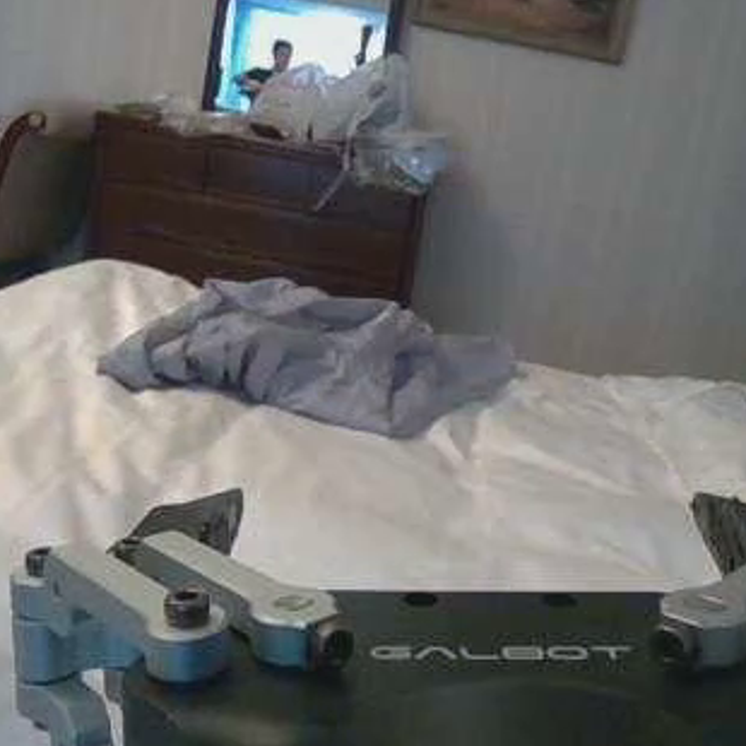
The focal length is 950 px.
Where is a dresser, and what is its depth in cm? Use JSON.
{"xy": [200, 208], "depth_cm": 321.9}
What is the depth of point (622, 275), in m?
3.69
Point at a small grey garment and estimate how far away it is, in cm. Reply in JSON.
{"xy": [362, 364], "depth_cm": 124.6}
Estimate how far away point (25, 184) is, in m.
3.15
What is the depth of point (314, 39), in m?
3.58
